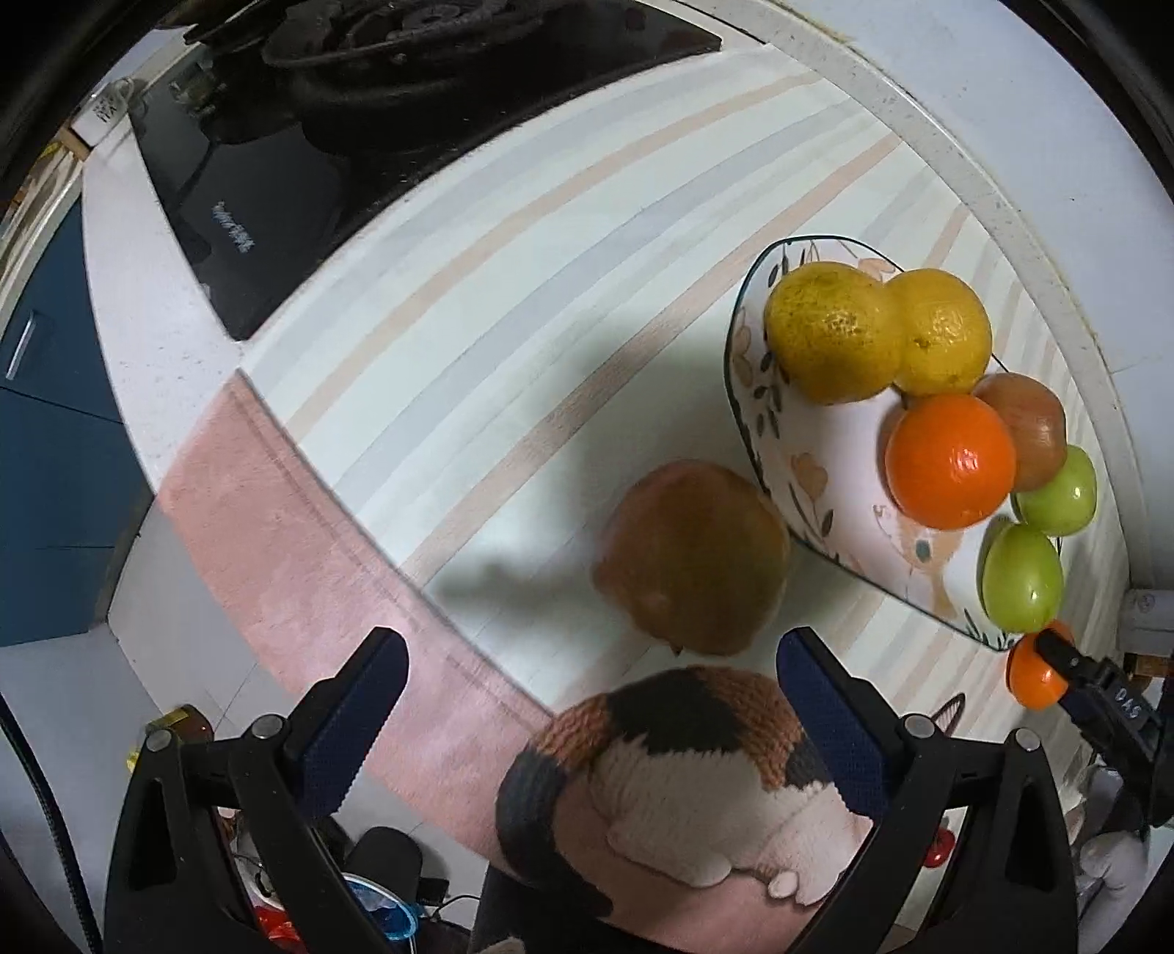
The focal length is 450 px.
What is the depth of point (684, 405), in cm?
18.3
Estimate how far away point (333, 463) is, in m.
0.168
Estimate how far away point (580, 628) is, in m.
0.173
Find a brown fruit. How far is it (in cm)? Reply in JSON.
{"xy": [692, 557], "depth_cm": 11.9}
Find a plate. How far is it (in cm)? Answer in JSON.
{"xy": [832, 506], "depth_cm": 17.5}
